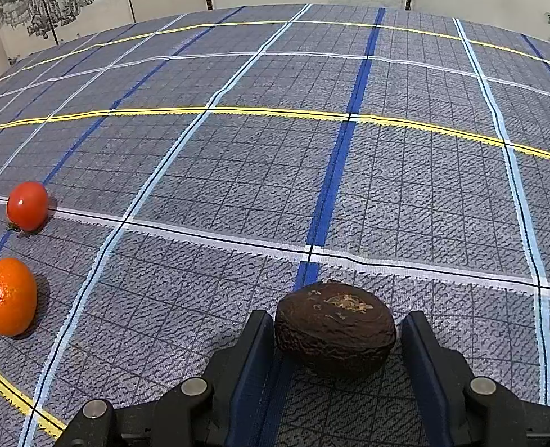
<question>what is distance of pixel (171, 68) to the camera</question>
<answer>12.4 inches</answer>
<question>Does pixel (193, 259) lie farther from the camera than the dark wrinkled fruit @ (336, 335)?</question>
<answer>Yes</answer>
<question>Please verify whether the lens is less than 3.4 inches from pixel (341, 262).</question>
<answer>No</answer>
